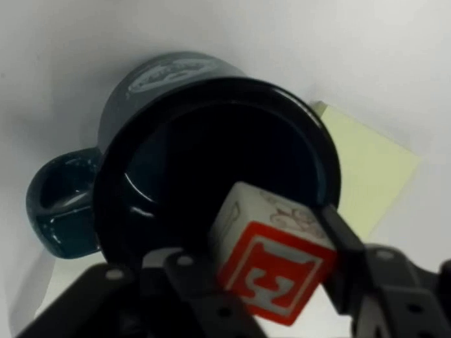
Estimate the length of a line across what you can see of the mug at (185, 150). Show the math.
True size ~ 12.8 cm
Edge pixels: (26, 204), (311, 109)
Size in pixels = sqrt((311 - 26)**2 + (204 - 109)**2) = 300 px
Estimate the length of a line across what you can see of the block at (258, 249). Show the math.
True size ~ 4.0 cm
Edge pixels: (211, 226), (322, 281)
Size in pixels = sqrt((322 - 211)**2 + (281 - 226)**2) = 124 px
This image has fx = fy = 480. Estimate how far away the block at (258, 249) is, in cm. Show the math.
Distance = focal length * true size / size in pixels = 480 * 4.0 / 124 = 15.5 cm
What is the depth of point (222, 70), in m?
0.20
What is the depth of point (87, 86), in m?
0.25
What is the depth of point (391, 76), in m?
0.28
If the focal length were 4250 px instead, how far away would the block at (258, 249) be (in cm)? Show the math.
Distance = focal length * true size / size in pixels = 4250 * 4.0 / 124 = 137.1 cm
